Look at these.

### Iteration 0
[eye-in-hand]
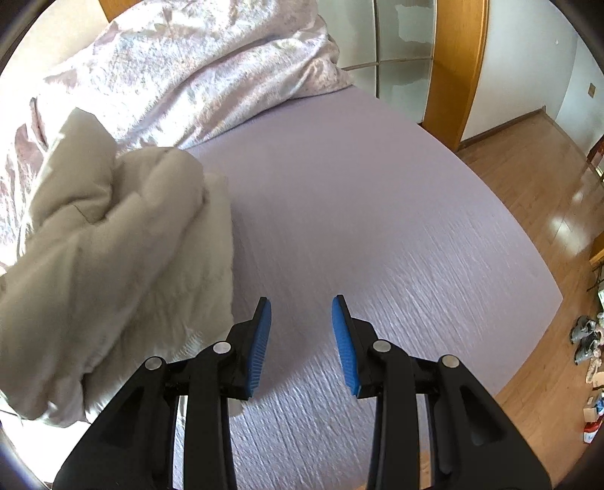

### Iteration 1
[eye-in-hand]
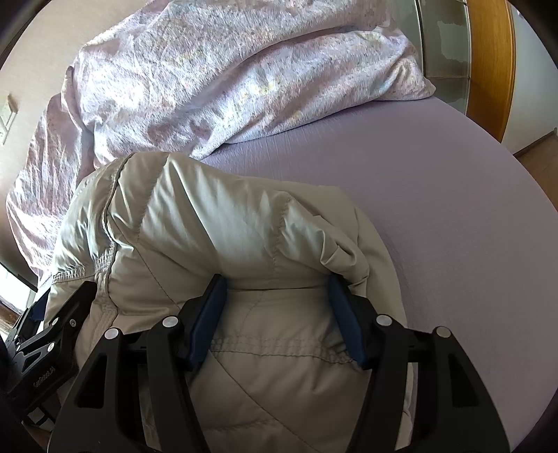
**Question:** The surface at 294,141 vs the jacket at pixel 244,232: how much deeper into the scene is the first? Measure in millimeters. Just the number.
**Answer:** 139

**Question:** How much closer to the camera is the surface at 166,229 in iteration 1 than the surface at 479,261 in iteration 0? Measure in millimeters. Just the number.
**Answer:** 50

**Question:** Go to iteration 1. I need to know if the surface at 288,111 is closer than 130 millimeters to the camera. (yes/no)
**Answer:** no

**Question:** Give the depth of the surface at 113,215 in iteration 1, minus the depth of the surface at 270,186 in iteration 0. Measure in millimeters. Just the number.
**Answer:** -132

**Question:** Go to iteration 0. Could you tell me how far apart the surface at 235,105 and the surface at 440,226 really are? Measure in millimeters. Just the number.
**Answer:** 324

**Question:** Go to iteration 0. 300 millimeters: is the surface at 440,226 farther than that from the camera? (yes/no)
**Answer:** no

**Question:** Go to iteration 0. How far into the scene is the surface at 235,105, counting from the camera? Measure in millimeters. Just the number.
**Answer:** 300

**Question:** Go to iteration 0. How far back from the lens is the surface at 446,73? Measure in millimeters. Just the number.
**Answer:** 768

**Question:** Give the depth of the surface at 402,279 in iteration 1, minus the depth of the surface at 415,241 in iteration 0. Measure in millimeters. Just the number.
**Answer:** -70

